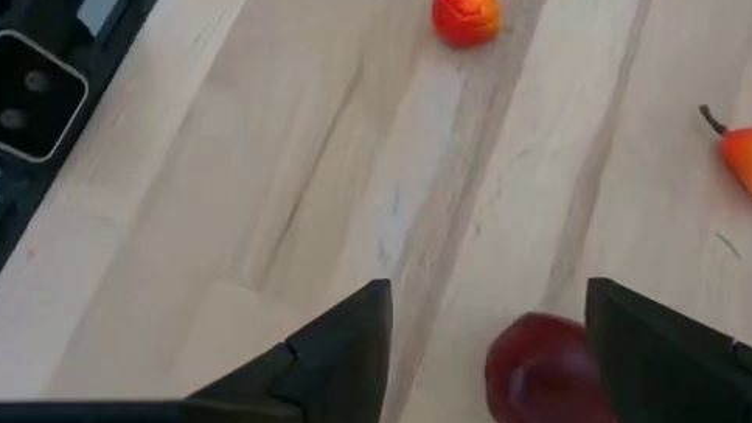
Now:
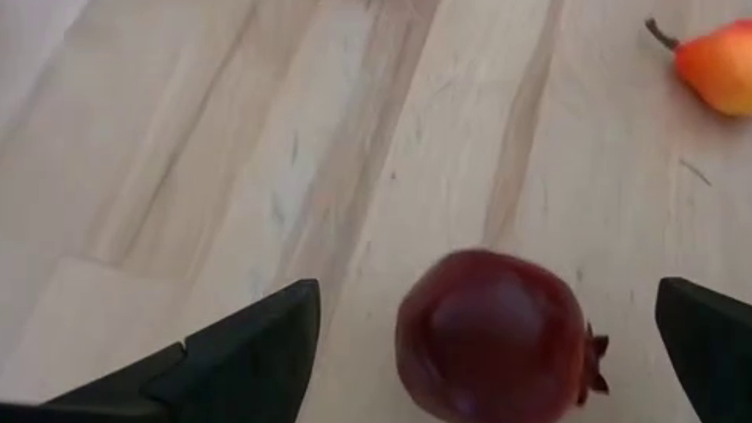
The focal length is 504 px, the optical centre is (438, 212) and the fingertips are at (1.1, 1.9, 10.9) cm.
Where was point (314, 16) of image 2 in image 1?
[412, 77]
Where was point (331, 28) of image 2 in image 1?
[427, 90]
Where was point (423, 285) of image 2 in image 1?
[508, 338]
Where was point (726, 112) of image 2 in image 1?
out of view
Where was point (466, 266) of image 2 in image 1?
[544, 330]
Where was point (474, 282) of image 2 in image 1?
[551, 345]
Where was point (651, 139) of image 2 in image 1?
[694, 212]
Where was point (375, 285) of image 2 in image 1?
[460, 319]
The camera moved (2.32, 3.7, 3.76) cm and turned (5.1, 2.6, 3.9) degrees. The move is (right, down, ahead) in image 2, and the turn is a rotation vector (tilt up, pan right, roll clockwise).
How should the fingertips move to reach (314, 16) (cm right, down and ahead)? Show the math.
Same point in image 1: (412, 77)
Lens distortion: small
With the camera's turn undone = (412, 77) rotated by (-5.1, -2.6, -3.9) degrees = (382, 126)
Shift in y = 126 − 16 = 110 px
Pixels from centre = 126 − 212 = -86 px
Depth = (focal length × move down − pixels from centre × move ahead) / shift = (504 × 3.7 − (-86) × 3.76) / 110 = (1864.8 − (-323.36)) / 110 = 2188.16 / 110 = 19.9 cm
Right of the camera = (x − centre x) × depth / focal length = (314 − 438) × 19.9 / 504 = -4.9 cm
Down from the camera = (y − centre y) × depth / focal length = (16 − 212) × 19.9 / 504 = -7.7 cm
From the fingertips = (right, down, depth) − fingertips = (-4.9, -7.7, 19.9) − (1.1, 1.9, 10.9) = (-6.0, -9.6, 9.0) cm
Would the fingertips close on that exact spot? no
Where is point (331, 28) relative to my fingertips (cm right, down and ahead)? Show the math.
Same point in image 1: (427, 90)
Lens distortion: small
With the camera's turn undone = (427, 90) rotated by (-5.1, -2.6, -3.9) degrees = (398, 138)
Shift in y = 138 − 28 = 110 px
Pixels from centre = 138 − 212 = -74 px
Depth = (focal length × move down − pixels from centre × move ahead) / shift = (504 × 3.7 − (-74) × 3.76) / 110 = (1864.8 − (-278.24)) / 110 = 2143.04 / 110 = 19.5 cm
Right of the camera = (x − centre x) × depth / focal length = (331 − 438) × 19.5 / 504 = -4.1 cm
Down from the camera = (y − centre y) × depth / focal length = (28 − 212) × 19.5 / 504 = -7.1 cm
From the fingertips = (right, down, depth) − fingertips = (-4.1, -7.1, 19.5) − (1.1, 1.9, 10.9) = (-5.2, -9.0, 8.6) cm
Would the fingertips close on that exact spot? no
